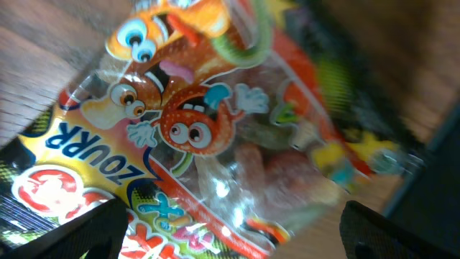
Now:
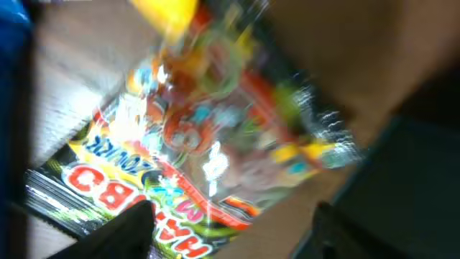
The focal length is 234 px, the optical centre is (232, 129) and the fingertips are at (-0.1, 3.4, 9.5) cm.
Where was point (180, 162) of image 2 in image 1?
[182, 168]
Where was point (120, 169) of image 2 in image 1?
[98, 172]
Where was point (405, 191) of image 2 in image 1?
out of view
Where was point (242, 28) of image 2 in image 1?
out of view
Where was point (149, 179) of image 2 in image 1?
[138, 190]
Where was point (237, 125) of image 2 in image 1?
[265, 114]
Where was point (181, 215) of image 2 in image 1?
[181, 242]
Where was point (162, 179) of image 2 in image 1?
[156, 191]
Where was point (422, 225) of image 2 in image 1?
out of view
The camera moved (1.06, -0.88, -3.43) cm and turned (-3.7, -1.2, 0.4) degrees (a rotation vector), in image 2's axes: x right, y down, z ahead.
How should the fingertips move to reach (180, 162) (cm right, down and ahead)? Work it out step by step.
Same point in image 1: (182, 168)
Lens distortion: small
With the camera's turn undone = (182, 168) rotated by (3.7, 1.2, -0.4) degrees = (188, 153)
Shift in y = 153 - 162 = -9 px, too small to triangulate
Estimated depth ≈ 12.0 cm
Right of the camera = (x - centre x) · depth / focal length = (180 - 232) · 12.0 / 234 = -2.7 cm
Down from the camera = (y - centre y) · depth / focal length = (162 - 129) · 12.0 / 234 = 1.7 cm
From the fingertips = (right, down, depth) - fingertips = (-2.7, 1.7, 12.0) - (-0.1, 3.4, 9.5) = (-2.6, -1.7, 2.5) cm
Is that point where the fingertips would close? no
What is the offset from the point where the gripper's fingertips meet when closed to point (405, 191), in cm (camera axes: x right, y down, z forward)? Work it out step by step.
Same point in image 1: out of view, so can't triangulate
Estimated depth ≈ 12.4 cm
Right of the camera = (x - centre x) · depth / focal length = (405 - 232) · 12.4 / 234 = 9.2 cm
Down from the camera = (y - centre y) · depth / focal length = (191 - 129) · 12.4 / 234 = 3.3 cm
From the fingertips = (right, down, depth) - fingertips = (9.2, 3.3, 12.4) - (-0.1, 3.4, 9.5) = (9.3, -0.1, 2.9) cm
Is that point where the fingertips would close? no
